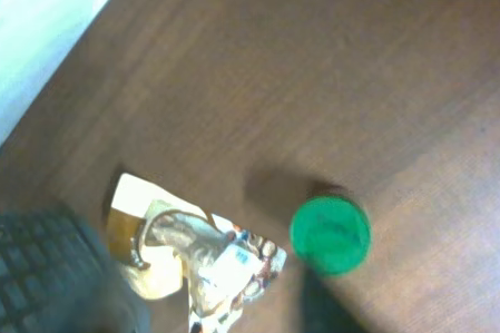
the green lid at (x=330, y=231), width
The green lid at (x=330, y=231): about 6.5cm.

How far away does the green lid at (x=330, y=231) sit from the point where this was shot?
It's 30.4cm away.

